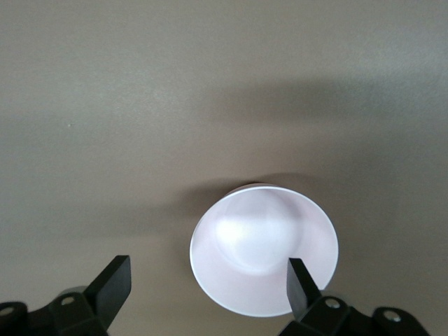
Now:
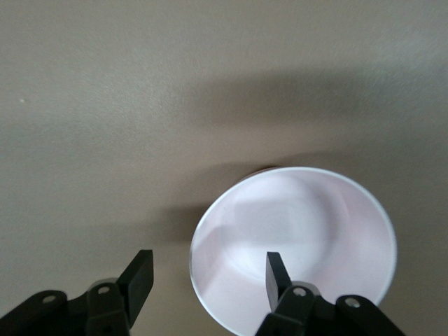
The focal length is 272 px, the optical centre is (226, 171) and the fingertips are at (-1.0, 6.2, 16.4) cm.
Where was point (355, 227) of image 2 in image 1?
[315, 233]
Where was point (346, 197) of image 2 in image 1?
[310, 211]
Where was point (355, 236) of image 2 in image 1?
[314, 239]
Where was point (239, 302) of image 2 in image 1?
[224, 282]
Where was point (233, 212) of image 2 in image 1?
[224, 215]
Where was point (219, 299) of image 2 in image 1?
[209, 279]
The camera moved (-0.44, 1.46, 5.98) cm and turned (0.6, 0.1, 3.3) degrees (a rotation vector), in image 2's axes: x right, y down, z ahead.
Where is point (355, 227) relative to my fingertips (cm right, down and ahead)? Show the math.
Same point in image 1: (315, 233)
Lens distortion: small
Corrected for the turn = (315, 233) rotated by (-0.6, -0.1, -3.3) degrees = (318, 231)
Shift in x = 318 - 355 = -37 px
Pixels from centre = 318 - 226 = 92 px
Depth = (focal length * move right - pixels from centre * move ahead) / shift = (272 * (-0.44) - 92 * 5.98) / (-37) = (-119.68 - 550.16) / (-37) = -669.84 / (-37) = 18.1 cm
Right of the camera = (x - centre x) * depth / focal length = (355 - 226) * 18.1 / 272 = 8.6 cm
Down from the camera = (y - centre y) * depth / focal length = (227 - 171) * 18.1 / 272 = 3.7 cm
From the fingertips = (right, down, depth) - fingertips = (8.6, 3.7, 18.1) - (-1.0, 6.2, 16.4) = (9.6, -2.5, 1.7) cm
Between the fingers? no
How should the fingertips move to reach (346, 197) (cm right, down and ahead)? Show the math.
Same point in image 1: (310, 211)
Lens distortion: small
Corrected for the turn = (310, 211) rotated by (-0.6, -0.1, -3.3) degrees = (312, 209)
Shift in x = 312 - 346 = -34 px
Pixels from centre = 312 - 226 = 86 px
Depth = (focal length * move right - pixels from centre * move ahead) / shift = (272 * (-0.44) - 86 * 5.98) / (-34) = (-119.68 - 514.28) / (-34) = -633.96 / (-34) = 18.6 cm
Right of the camera = (x - centre x) * depth / focal length = (346 - 226) * 18.6 / 272 = 8.2 cm
Down from the camera = (y - centre y) * depth / focal length = (197 - 171) * 18.6 / 272 = 1.8 cm
From the fingertips = (right, down, depth) - fingertips = (8.2, 1.8, 18.6) - (-1.0, 6.2, 16.4) = (9.2, -4.4, 2.2) cm
Between the fingers? no
